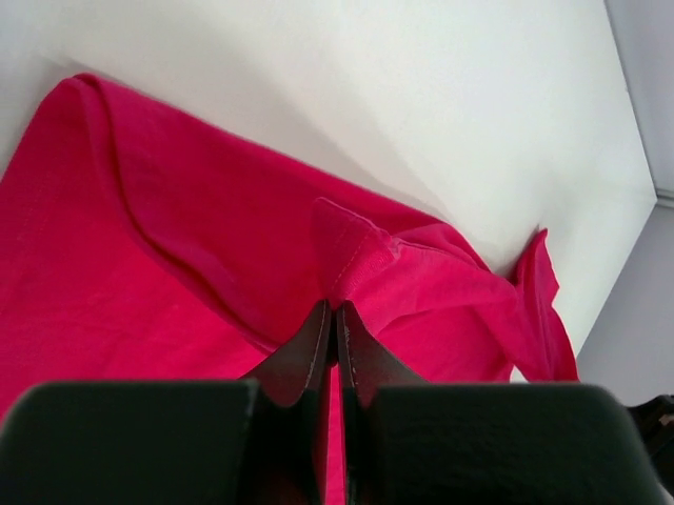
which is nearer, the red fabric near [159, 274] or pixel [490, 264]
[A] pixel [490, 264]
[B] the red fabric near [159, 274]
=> B
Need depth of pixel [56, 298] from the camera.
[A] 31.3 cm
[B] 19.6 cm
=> B
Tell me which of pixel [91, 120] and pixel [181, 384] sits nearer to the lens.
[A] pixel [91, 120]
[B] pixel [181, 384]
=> B
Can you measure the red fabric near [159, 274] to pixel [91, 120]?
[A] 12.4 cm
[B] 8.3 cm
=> B
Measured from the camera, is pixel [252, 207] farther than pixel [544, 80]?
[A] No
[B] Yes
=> A
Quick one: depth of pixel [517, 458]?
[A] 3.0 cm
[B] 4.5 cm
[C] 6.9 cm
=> A
